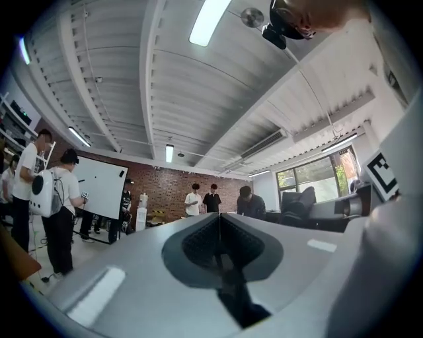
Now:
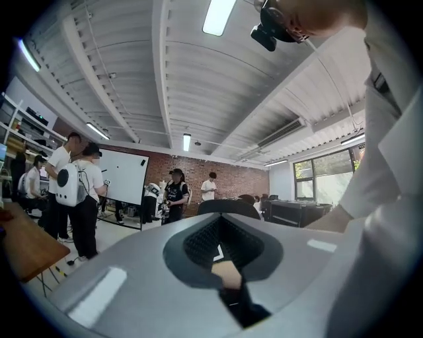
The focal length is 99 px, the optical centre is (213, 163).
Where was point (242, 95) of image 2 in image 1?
[226, 107]
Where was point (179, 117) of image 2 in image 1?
[162, 128]
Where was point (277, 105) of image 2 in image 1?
[259, 118]
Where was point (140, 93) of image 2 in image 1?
[125, 101]
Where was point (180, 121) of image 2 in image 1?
[163, 132]
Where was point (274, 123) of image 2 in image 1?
[256, 135]
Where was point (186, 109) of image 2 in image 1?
[170, 120]
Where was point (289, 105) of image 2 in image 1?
[270, 117]
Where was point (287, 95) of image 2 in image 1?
[268, 107]
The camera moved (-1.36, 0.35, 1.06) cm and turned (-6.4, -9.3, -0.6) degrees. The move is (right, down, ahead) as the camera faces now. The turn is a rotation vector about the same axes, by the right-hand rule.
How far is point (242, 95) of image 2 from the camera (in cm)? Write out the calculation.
In image 1: (226, 107)
Lens distortion: too large to triangulate
Depth by eye ≈ 191.1 cm
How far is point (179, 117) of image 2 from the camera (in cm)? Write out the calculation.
In image 1: (162, 128)
Lens distortion: too large to triangulate
Depth by eye ≈ 263.1 cm
